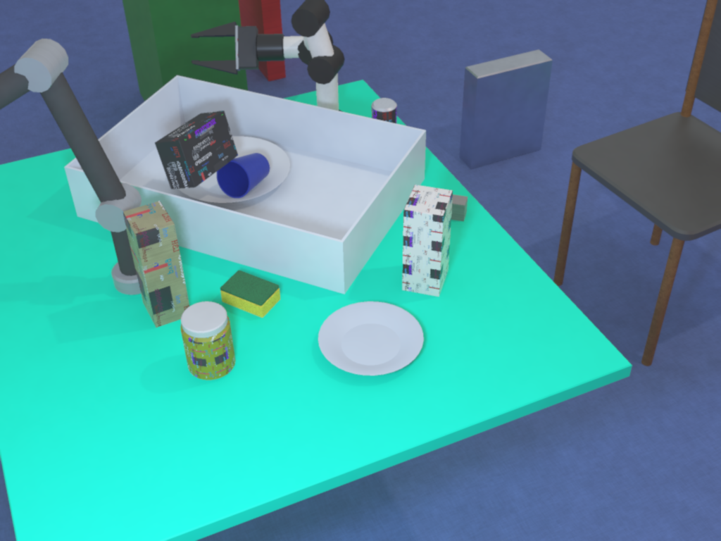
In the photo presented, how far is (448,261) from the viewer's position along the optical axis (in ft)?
5.606

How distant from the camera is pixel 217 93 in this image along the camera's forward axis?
6.728 feet

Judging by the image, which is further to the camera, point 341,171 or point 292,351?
point 341,171

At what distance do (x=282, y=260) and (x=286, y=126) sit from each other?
44.3 cm

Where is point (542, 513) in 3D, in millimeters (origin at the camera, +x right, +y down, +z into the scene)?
(421, 563, 2133)

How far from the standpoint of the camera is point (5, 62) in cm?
388.1

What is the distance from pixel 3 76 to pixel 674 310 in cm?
194.8

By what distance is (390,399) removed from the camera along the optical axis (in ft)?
4.878

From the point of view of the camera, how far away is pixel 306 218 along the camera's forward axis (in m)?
1.856

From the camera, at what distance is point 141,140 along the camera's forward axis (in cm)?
200.7

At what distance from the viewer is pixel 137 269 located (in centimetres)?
159.7

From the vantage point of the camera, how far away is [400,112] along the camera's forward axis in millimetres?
3519

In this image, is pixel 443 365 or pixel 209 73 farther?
pixel 209 73

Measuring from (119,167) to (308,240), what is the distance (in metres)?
0.552

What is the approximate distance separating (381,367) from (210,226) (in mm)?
444

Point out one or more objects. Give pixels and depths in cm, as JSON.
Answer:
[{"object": "box", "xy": [157, 262], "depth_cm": 154.0}]

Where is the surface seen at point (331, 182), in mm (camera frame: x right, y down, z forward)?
(-60, -187, 1951)

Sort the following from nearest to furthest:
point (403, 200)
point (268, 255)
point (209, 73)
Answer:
1. point (268, 255)
2. point (403, 200)
3. point (209, 73)
